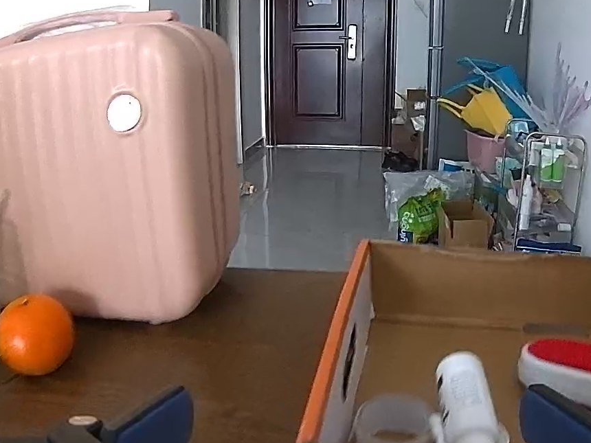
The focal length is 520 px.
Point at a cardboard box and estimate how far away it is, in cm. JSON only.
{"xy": [466, 225], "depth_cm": 210.4}
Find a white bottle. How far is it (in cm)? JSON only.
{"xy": [466, 405], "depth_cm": 25.7}
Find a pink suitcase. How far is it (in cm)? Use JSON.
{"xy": [107, 129], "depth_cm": 31.5}
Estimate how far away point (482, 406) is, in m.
0.255
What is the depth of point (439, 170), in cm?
289.9
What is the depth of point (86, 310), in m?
0.380
